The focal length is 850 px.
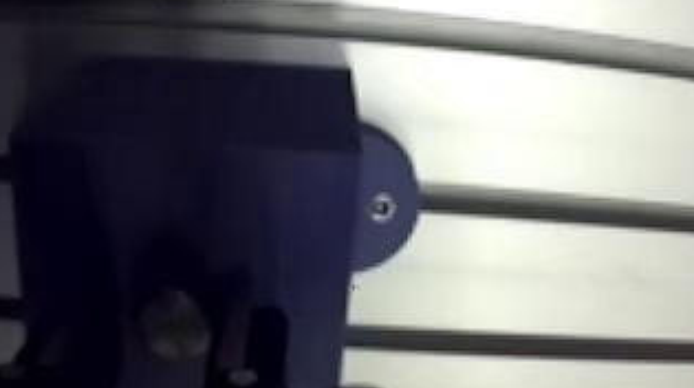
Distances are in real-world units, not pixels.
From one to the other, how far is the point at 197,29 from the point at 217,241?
0.260 ft

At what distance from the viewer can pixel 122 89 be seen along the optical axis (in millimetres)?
200

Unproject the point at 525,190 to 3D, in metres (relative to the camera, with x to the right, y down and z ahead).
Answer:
(0.054, -0.001, 0.251)

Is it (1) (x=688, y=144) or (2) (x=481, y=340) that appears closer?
(1) (x=688, y=144)

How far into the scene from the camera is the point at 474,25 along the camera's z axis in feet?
0.775

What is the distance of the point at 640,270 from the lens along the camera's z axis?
0.262 metres

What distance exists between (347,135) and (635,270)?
0.129 meters

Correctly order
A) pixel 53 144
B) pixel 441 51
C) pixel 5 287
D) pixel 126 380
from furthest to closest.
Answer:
pixel 5 287
pixel 441 51
pixel 126 380
pixel 53 144

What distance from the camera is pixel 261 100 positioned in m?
0.199

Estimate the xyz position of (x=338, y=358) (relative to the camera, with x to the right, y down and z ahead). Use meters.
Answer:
(-0.002, 0.037, 0.186)

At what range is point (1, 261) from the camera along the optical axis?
255 millimetres

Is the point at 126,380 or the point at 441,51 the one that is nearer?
the point at 126,380

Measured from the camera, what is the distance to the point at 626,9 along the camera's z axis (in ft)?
0.749

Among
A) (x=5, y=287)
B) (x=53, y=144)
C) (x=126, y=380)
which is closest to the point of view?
(x=53, y=144)

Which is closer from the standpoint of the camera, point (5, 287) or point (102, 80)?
point (102, 80)

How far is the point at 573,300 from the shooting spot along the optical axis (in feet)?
0.871

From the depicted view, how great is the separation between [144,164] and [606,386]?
188mm

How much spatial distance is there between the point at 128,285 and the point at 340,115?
6.1 centimetres

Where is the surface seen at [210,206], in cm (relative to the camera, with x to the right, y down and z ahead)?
(-2.8, 0.2, 17.3)

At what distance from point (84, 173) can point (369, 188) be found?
9.1 centimetres

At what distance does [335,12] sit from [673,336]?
157 millimetres

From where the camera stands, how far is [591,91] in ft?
0.782

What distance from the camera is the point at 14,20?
226 millimetres
